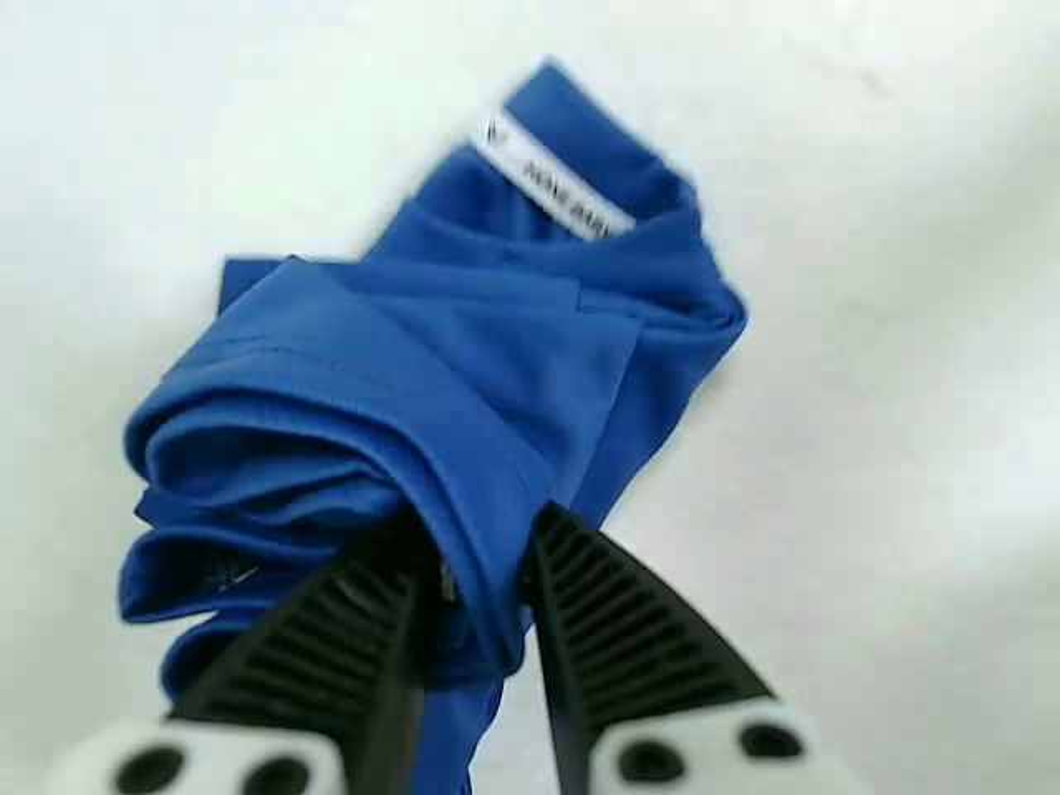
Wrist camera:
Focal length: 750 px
A grasp on the small white label requires a jaw opening of about 1.2 cm.
The longest visible dimension of the small white label is 4.3 cm.
Looking through the camera, the small white label is about 19.3 cm away.
